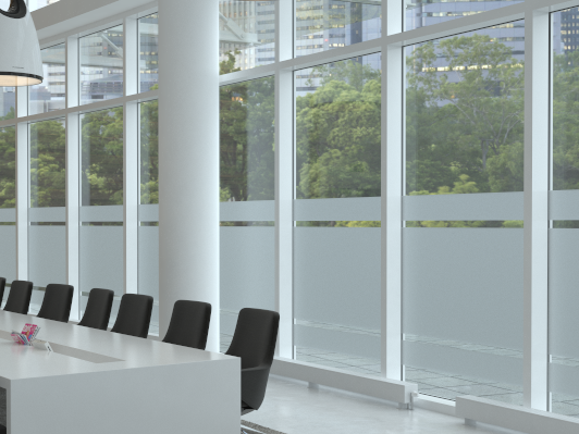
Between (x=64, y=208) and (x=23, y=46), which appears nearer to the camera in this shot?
(x=23, y=46)

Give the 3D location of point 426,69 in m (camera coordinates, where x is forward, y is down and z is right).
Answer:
(8.48, -1.27, 1.16)

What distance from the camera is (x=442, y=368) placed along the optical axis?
829 centimetres

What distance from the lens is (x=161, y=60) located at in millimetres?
10267

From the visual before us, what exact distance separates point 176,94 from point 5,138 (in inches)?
245

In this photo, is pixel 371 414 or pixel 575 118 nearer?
pixel 575 118

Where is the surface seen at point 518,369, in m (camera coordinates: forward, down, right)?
(7.64, 1.18, 1.75)

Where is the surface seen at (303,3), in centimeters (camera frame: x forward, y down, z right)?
(985, -215, 13)

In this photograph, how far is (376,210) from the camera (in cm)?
897

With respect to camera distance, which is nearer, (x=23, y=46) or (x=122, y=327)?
(x=122, y=327)

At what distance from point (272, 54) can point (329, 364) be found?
10.8 ft

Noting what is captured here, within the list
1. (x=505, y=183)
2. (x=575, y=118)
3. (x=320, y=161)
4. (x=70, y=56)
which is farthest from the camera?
(x=70, y=56)

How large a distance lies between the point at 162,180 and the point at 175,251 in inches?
30.9

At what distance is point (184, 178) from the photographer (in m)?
10.1

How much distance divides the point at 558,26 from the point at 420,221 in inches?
79.9

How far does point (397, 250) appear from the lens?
8685 millimetres

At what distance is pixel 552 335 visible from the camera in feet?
24.2

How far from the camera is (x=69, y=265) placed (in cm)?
1354

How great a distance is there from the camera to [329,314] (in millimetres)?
9499

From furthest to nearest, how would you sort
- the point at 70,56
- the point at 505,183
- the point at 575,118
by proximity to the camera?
the point at 70,56 → the point at 505,183 → the point at 575,118

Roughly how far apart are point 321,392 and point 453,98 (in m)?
2.90

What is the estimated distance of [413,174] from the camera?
860 cm

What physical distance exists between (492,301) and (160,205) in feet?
12.9
